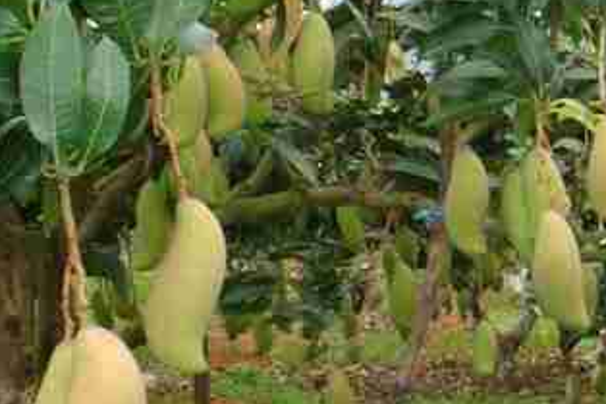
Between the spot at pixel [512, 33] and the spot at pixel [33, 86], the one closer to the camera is the spot at pixel [33, 86].
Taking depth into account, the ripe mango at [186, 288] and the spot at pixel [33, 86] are 0.23 metres apart.
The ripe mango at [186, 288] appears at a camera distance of 1.64 metres.
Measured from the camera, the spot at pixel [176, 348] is 1.65 metres away.
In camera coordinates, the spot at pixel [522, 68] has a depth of 2.14 metres.
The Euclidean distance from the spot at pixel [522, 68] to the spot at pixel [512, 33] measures 0.05 metres.
